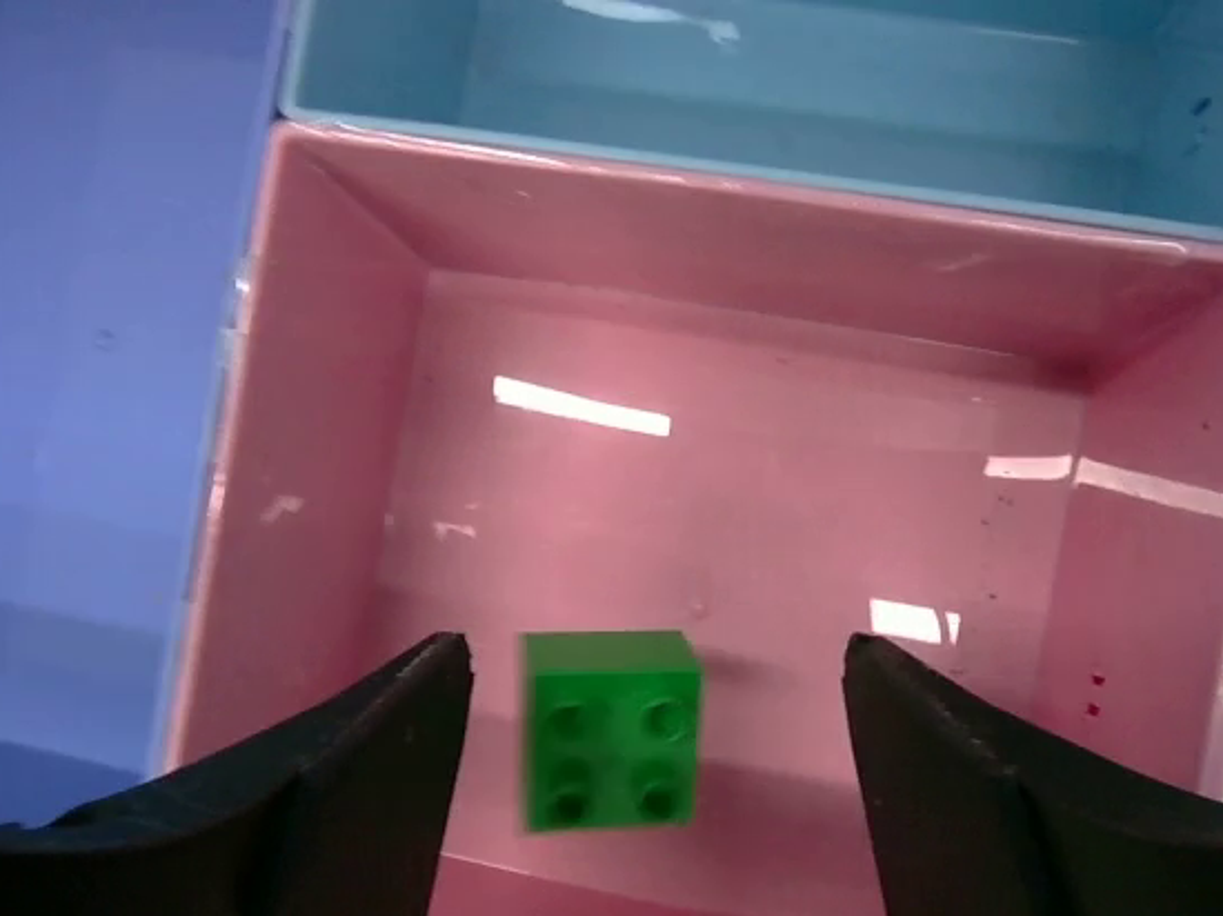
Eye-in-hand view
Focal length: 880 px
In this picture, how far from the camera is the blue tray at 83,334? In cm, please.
22.6 cm.
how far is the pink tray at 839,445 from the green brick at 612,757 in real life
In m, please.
0.087 m.
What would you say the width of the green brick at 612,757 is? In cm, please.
3.6 cm.
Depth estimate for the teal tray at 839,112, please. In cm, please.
20.4 cm.
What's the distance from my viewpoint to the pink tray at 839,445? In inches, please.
8.0 in.
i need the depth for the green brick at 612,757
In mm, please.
181 mm.
